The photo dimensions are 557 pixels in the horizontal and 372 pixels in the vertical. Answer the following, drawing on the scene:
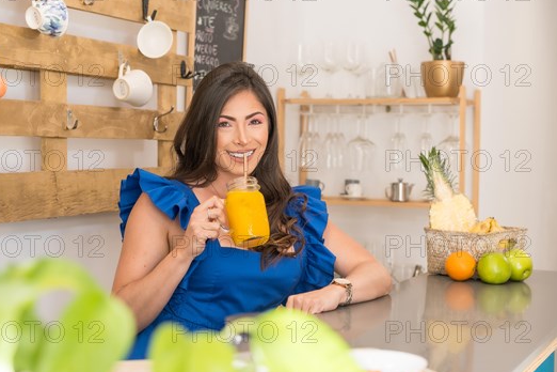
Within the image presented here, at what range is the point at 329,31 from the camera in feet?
13.5

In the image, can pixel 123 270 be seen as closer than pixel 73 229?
Yes

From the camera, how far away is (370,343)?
1621 millimetres

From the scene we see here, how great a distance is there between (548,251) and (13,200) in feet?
10.9

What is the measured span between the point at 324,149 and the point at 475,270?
163 centimetres

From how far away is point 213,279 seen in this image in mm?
2235

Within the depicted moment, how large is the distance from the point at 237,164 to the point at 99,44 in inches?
35.0

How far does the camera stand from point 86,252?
302 cm

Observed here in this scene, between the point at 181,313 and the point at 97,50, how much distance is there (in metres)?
1.11

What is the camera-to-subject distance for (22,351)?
57cm

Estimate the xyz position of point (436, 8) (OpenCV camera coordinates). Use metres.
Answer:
(0.69, -0.78, 3.66)

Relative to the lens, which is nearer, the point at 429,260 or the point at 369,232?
the point at 429,260

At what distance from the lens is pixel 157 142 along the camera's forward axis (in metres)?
3.36

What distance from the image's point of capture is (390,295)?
2202mm

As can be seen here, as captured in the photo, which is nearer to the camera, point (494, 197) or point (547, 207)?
point (494, 197)

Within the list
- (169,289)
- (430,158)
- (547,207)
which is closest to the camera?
(169,289)

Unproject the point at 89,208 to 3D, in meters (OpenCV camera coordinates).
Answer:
(-0.66, 0.08, 2.89)

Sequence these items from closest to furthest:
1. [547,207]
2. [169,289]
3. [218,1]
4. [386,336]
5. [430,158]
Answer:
[386,336] → [169,289] → [430,158] → [218,1] → [547,207]

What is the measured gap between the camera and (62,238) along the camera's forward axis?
9.54 feet

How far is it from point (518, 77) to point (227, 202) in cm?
274

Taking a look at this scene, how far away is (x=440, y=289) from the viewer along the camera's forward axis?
2.25 m

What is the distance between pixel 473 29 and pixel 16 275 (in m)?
3.50

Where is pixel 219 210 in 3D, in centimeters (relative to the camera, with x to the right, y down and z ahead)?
(-14, 6, 197)
